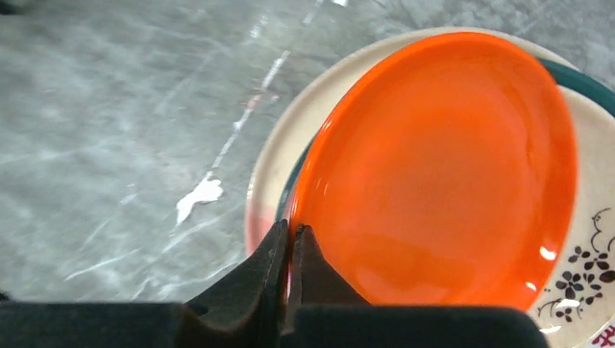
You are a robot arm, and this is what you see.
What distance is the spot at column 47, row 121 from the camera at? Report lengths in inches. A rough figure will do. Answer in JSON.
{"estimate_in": 9}
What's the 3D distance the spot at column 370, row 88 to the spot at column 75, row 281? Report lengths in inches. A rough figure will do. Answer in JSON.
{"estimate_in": 8}
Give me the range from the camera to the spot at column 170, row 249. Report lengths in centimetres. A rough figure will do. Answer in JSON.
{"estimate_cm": 25}
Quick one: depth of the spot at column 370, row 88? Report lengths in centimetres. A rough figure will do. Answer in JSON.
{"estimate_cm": 16}
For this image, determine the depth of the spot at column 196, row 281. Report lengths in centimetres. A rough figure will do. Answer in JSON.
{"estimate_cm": 25}
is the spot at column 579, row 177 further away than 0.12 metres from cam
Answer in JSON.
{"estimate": true}
